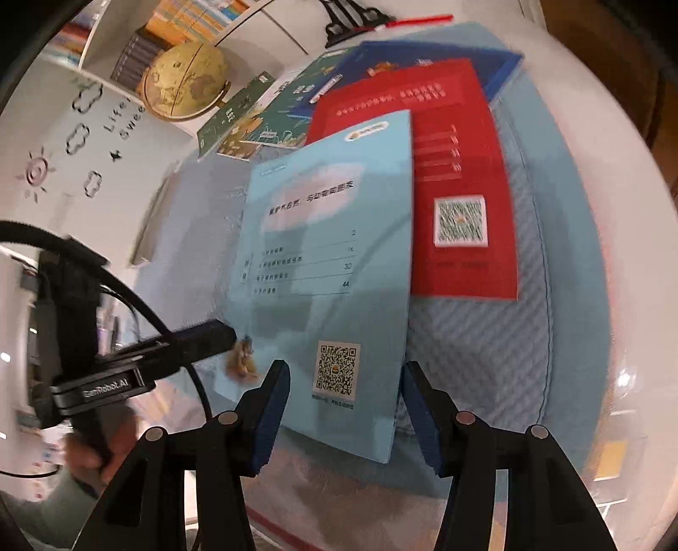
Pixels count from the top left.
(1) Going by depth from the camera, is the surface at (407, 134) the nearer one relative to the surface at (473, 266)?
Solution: No
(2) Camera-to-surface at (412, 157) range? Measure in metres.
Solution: The depth is 0.150 m.
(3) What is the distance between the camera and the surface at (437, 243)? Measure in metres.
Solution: Approximately 0.135 m.
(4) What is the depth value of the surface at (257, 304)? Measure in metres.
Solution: Roughly 0.198 m from the viewpoint.
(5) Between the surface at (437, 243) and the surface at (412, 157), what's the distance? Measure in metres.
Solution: Estimated: 0.065 m.
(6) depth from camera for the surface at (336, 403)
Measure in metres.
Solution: About 0.140 m.
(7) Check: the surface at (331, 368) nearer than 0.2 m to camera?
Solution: Yes
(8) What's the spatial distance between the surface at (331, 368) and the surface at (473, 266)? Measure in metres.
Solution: Roughly 0.096 m.
